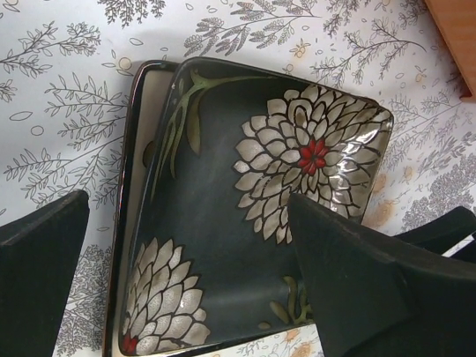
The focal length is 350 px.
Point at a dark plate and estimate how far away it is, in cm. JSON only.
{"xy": [249, 137], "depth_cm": 22.9}
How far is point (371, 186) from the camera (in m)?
0.278
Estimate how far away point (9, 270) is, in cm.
8.5
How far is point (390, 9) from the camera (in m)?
0.282
